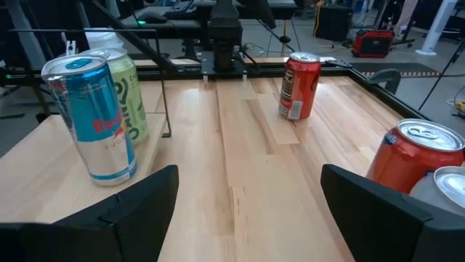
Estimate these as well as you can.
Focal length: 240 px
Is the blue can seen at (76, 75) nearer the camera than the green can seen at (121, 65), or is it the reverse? the blue can
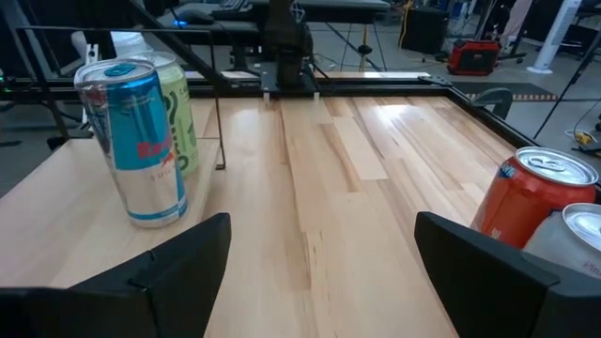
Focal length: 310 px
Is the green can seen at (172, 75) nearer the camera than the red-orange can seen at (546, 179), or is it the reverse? the red-orange can
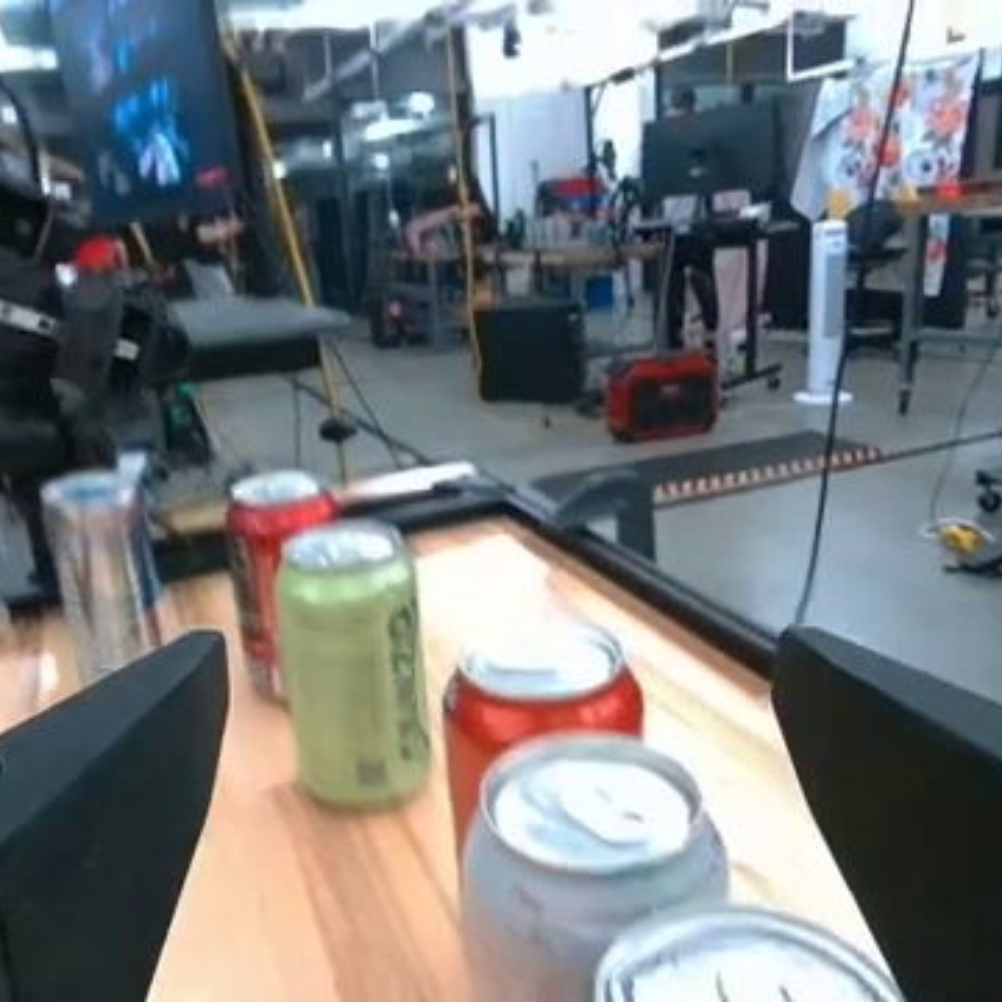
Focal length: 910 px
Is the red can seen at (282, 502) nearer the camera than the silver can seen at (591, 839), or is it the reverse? the silver can
